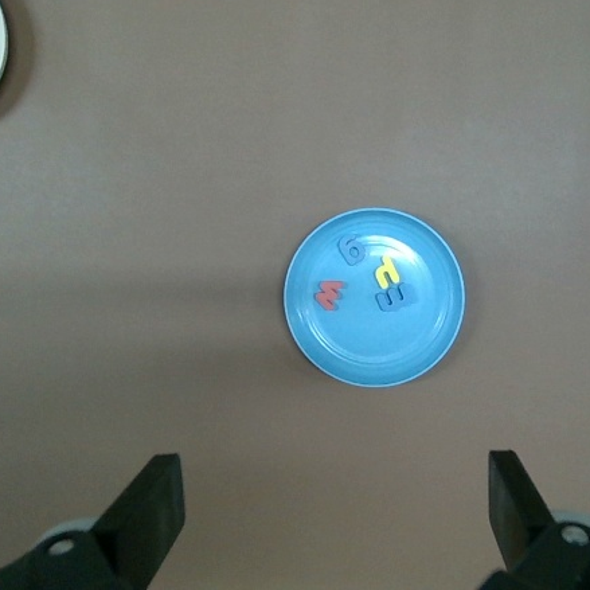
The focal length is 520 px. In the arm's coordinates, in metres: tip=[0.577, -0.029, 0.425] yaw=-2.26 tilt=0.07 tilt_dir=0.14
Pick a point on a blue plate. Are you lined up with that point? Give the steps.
Blue plate: pixel (375, 281)
Spot straight below the gripper: (376, 295)
Gap right in the image ~ -0.001 m
Gap up in the image ~ 0.016 m
Image right, in the arm's axes = (cos(yaw), sin(yaw)) = (cos(-2.26), sin(-2.26)) = (-0.636, -0.772)
Image up, in the arm's axes = (-sin(yaw), cos(yaw)) = (0.772, -0.636)
Move = gap right * image right + gap up * image up = -0.001 * (-0.636, -0.772) + 0.016 * (0.772, -0.636) = (0.013, -0.009) m
Goal = tip + move = (0.577, -0.029) + (0.013, -0.009) = (0.590, -0.038) m
Length of the move = sqrt(0.013**2 + (-0.009)**2) = 0.016 m
Lined up (within 0.02 m)? 0.016 < 0.02, so yes
